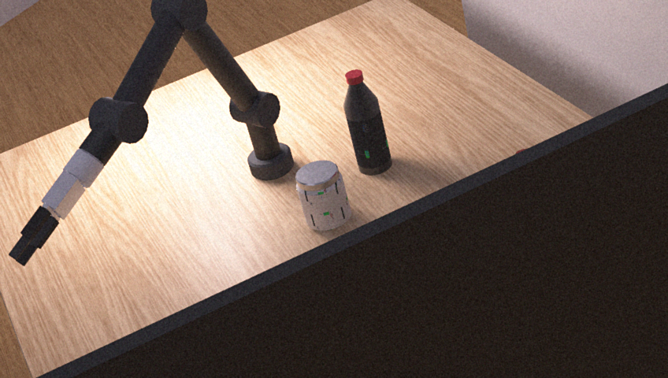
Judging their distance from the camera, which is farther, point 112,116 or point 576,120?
point 576,120

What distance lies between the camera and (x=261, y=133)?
6.737 ft

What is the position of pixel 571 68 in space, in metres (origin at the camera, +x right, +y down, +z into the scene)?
(0.495, -0.250, 2.393)

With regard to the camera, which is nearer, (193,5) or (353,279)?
(353,279)

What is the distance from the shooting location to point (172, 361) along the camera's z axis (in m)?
0.95

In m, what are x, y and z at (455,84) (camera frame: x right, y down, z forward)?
(0.236, -0.203, 2.231)

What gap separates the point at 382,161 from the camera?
6.629 ft

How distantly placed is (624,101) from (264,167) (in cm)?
73.0

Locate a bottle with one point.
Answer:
[365,126]

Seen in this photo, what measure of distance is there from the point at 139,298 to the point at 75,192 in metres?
0.24

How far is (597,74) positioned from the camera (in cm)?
230.5

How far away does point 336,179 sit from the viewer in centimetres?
188.6

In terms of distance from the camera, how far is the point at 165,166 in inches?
87.26

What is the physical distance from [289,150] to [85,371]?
1205 millimetres

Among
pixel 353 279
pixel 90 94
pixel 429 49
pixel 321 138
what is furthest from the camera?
pixel 90 94

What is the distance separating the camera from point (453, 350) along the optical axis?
109.0 centimetres

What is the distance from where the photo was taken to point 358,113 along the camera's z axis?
1.96 meters

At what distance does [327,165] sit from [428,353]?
856mm
